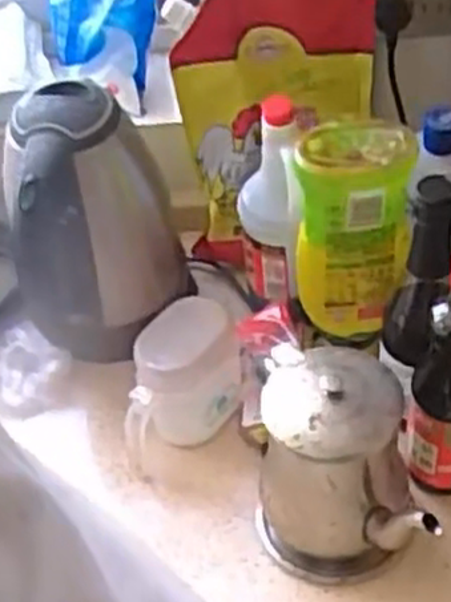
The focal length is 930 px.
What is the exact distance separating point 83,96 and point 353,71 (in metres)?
0.252

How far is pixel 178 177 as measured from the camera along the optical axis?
99.6 centimetres

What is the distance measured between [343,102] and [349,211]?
0.211 meters

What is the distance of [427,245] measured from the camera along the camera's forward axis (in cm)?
69.8

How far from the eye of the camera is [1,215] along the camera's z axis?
1017 millimetres

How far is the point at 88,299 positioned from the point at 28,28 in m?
0.327

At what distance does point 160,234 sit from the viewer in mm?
917

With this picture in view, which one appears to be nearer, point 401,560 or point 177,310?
point 401,560

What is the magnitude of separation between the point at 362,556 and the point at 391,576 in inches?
1.19

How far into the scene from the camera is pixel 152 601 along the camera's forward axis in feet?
0.936

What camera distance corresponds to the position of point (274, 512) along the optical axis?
0.705 metres

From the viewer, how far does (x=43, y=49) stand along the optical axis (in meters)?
1.041

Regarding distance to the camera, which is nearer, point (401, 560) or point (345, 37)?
point (401, 560)

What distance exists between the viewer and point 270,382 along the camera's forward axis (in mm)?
694

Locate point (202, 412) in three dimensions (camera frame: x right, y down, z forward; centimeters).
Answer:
(-2.0, 9.9, 81.4)

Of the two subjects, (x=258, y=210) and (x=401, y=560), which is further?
(x=258, y=210)

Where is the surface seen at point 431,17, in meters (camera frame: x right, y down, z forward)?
(0.182, -0.244, 0.859)

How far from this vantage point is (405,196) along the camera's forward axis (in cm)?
72.4

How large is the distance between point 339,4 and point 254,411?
1.197 ft

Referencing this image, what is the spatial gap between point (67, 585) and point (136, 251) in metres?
0.647

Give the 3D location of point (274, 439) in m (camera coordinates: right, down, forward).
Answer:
(0.035, 0.099, 0.657)
